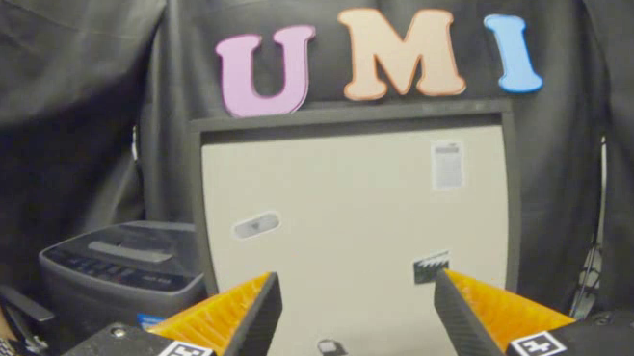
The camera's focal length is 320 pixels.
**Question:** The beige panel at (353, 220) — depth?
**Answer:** 13.2 in.

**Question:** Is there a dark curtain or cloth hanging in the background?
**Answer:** Yes, dark cloth hangs across the background.

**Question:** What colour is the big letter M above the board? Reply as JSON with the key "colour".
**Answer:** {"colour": "orange"}

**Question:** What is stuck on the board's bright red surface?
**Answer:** The board's surface is not bright red but beige, and it has a few small stickers or pictures on it.

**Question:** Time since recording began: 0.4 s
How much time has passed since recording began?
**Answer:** 0.4 s have passed since recording began.

